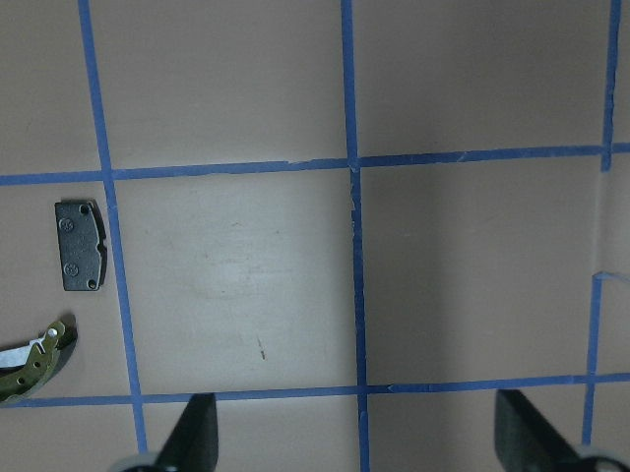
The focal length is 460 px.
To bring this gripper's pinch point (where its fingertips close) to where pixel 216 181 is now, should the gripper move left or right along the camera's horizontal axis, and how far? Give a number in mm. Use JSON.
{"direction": "left", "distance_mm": 111}

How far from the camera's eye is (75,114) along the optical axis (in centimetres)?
43.4

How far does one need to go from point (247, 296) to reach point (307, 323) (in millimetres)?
67

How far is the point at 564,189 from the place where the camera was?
1.456 ft

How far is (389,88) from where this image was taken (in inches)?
16.85

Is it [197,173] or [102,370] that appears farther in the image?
[102,370]

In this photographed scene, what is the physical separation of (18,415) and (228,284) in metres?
0.277

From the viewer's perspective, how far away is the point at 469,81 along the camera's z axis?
0.426 meters

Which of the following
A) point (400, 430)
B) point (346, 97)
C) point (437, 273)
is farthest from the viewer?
point (400, 430)

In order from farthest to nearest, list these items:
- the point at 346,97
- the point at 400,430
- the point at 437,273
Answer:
the point at 400,430 → the point at 437,273 → the point at 346,97

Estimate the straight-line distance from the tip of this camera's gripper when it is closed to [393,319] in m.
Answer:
0.317

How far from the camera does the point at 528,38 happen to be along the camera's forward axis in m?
0.419

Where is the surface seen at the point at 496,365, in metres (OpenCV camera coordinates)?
(0.187, 0.133, 0.477)

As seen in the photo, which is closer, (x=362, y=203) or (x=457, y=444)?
(x=362, y=203)

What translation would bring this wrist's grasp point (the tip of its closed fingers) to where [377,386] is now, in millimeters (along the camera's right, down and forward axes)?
(51, 101, 323)

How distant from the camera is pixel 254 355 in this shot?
478mm

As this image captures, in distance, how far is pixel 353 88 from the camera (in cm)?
42.8

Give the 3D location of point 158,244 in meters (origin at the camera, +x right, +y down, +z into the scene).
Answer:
(-0.159, 0.007, 0.457)

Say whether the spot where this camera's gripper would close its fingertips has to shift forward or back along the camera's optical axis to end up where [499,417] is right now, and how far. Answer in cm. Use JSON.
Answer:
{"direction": "back", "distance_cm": 1.8}

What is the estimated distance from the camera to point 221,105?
432 mm

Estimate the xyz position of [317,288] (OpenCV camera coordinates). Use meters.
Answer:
(0.000, 0.052, 0.464)

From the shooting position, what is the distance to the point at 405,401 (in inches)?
19.12

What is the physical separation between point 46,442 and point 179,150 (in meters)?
0.353

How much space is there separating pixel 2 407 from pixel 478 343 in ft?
1.682

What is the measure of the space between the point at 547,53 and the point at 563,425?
382mm

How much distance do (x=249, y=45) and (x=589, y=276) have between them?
402 mm
